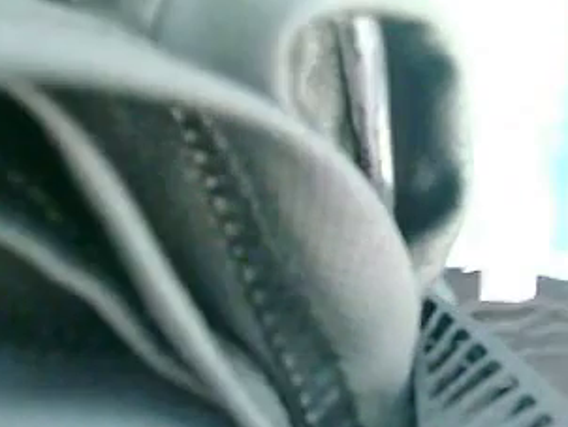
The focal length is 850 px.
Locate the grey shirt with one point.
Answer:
(51, 100)

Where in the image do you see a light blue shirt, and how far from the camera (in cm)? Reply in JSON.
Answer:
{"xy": [557, 6], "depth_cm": 27.3}

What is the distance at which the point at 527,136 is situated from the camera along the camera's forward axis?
27.5cm

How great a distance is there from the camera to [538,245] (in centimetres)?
27.7

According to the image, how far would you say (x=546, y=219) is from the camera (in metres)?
0.277

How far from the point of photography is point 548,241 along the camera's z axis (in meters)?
0.277
